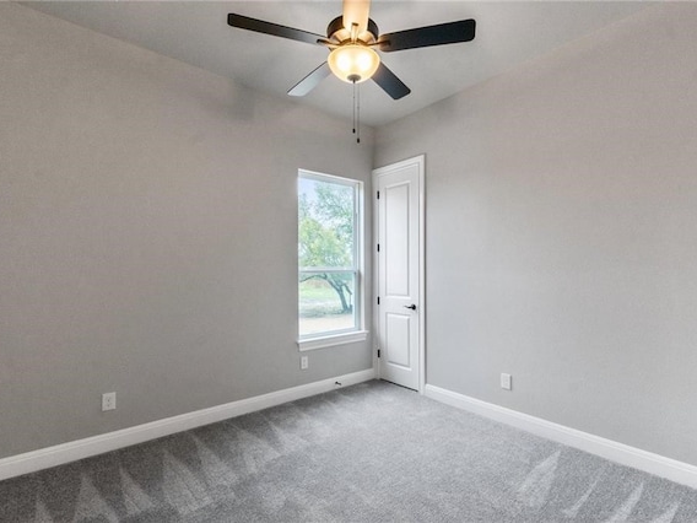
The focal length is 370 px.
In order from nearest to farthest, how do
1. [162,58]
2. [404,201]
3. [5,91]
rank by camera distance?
1. [5,91]
2. [162,58]
3. [404,201]

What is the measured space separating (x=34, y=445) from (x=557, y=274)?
3.73m

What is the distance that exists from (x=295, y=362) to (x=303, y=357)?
10 centimetres

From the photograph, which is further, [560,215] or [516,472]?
[560,215]

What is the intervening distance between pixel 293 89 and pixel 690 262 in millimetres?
2681

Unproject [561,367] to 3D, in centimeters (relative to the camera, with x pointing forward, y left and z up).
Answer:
(273, -158, -79)

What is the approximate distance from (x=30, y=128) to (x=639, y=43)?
12.8 feet

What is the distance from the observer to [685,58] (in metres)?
2.20

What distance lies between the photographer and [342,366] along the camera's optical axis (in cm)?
392

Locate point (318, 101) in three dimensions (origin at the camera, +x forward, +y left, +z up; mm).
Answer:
(3550, 294, 1554)

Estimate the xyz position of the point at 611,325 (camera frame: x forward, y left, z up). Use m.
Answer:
(2.48, -1.77, -0.43)

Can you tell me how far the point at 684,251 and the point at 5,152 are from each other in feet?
13.6

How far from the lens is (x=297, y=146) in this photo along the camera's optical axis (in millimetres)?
3590

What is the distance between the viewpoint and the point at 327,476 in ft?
7.40

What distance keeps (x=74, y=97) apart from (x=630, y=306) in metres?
3.93

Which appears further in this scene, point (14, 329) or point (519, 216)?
point (519, 216)

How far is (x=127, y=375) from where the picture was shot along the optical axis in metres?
2.65

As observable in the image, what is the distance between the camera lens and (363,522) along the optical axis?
6.09 feet

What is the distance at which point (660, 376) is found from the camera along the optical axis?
2.29 m

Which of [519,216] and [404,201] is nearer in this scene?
[519,216]

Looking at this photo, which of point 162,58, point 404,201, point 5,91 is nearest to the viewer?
point 5,91

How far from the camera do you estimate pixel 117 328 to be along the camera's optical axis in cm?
261

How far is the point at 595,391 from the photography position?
2556mm
